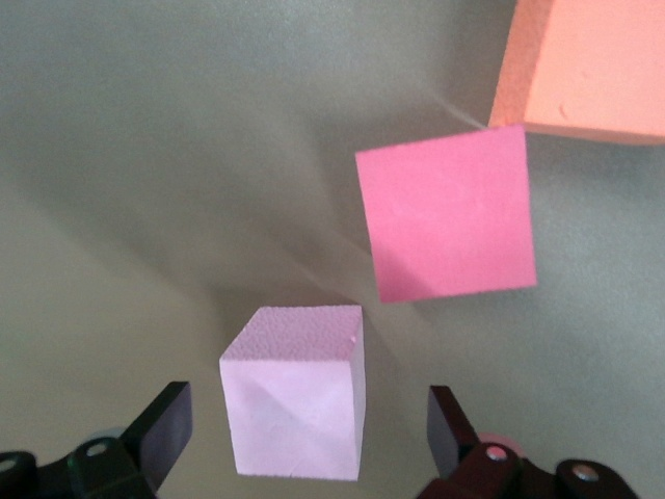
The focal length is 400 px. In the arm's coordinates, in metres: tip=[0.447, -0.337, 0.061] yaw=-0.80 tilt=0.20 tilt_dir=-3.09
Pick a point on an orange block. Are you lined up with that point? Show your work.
Orange block: pixel (583, 75)
Where the gripper would land: (315, 390)
Offset right in the image ≈ 0.093 m
Offset up in the image ≈ 0.123 m
Image right, in the arm's axes = (cos(yaw), sin(yaw)) = (cos(-0.80), sin(-0.80)) = (0.697, -0.717)
Image up, in the arm's axes = (-sin(yaw), cos(yaw)) = (0.717, 0.697)
Move = offset right · image right + offset up · image up = 0.093 · (0.697, -0.717) + 0.123 · (0.717, 0.697) = (0.153, 0.019) m
New position = tip + move = (0.447, -0.337) + (0.153, 0.019) = (0.600, -0.318) m
Distance to move = √(0.153² + 0.019²) = 0.154 m
Lined up (within 0.02 m)? 0.154 ≥ 0.02, so no
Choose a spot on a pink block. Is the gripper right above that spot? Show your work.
Pink block: pixel (292, 368)
Where the gripper would land: (315, 390)
Offset right in the image ≈ -0.010 m
Offset up in the image ≈ 0.011 m
Image right, in the arm's axes = (cos(yaw), sin(yaw)) = (cos(-0.80), sin(-0.80)) = (0.697, -0.717)
Image up, in the arm's axes = (-sin(yaw), cos(yaw)) = (0.717, 0.697)
Move = offset right · image right + offset up · image up = -0.010 · (0.697, -0.717) + 0.011 · (0.717, 0.697) = (0.001, 0.015) m
New position = tip + move = (0.447, -0.337) + (0.001, 0.015) = (0.448, -0.322) m
Distance to move = √(0.001² + 0.015²) = 0.015 m
Lined up (within 0.02 m)? 0.015 < 0.02, so yes
